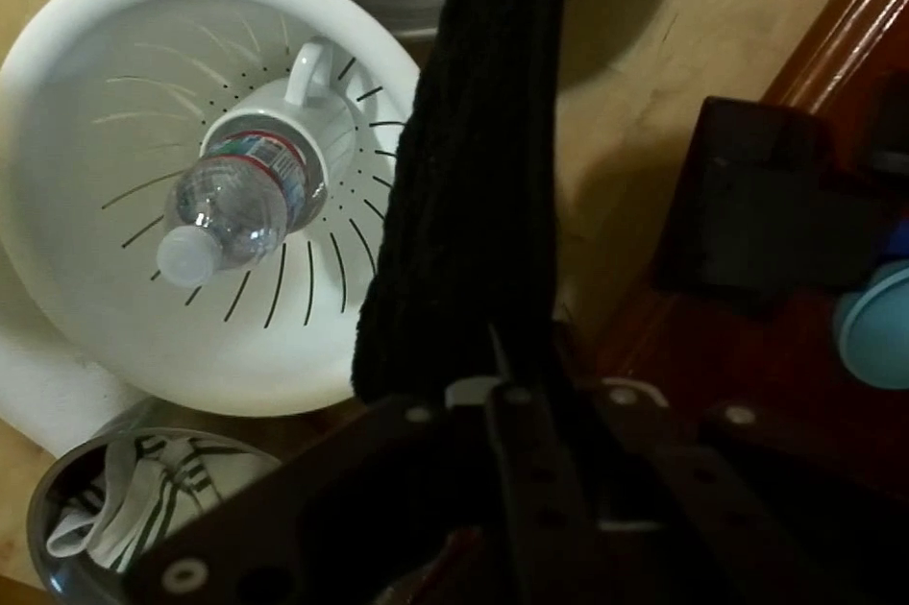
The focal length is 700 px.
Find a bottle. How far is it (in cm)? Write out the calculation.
Position in the image: (246, 197)
Opposite edges: (196, 163), (271, 253)
Apparent span = sqrt((271 - 196)^2 + (253 - 163)^2) = 117 px
Physical span: about 6.0 cm
Depth = focal length * physical span / apparent span = 700 * 6.0 / 117 = 35.9 cm
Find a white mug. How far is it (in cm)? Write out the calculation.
Position in the image: (298, 98)
Opposite edges: (259, 88), (336, 177)
Apparent span = sqrt((336 - 259)^2 + (177 - 88)^2) = 118 px
Physical span: about 7.6 cm
Depth = focal length * physical span / apparent span = 700 * 7.6 / 118 = 45.1 cm
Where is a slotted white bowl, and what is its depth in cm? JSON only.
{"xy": [178, 26], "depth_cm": 41.4}
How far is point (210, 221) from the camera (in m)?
0.350
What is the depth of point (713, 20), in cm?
46.2
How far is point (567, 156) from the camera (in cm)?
50.7
